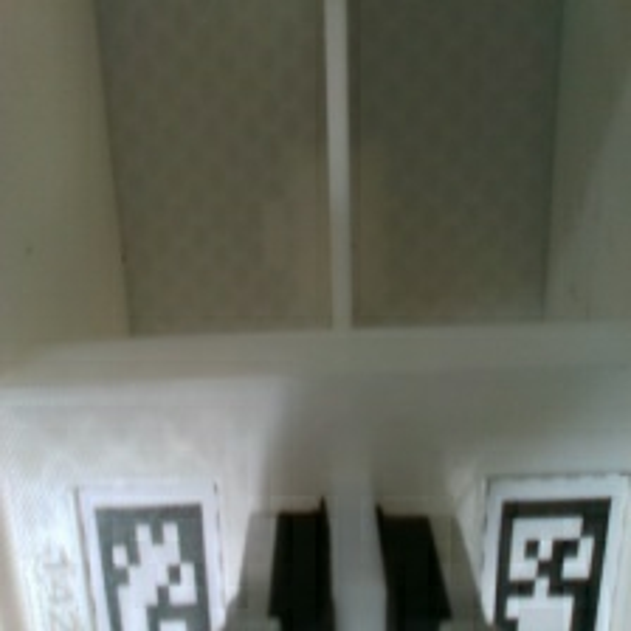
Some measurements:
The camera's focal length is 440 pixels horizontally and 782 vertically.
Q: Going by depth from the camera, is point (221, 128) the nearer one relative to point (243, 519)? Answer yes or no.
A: no
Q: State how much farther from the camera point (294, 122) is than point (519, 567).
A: ~1.8 inches
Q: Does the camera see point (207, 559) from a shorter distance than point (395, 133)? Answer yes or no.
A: yes
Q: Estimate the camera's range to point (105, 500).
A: ~3.1 inches
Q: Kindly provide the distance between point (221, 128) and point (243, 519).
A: ~2.8 inches
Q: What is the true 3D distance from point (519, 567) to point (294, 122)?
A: ~3.3 inches
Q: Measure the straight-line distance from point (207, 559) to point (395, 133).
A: ~3.2 inches
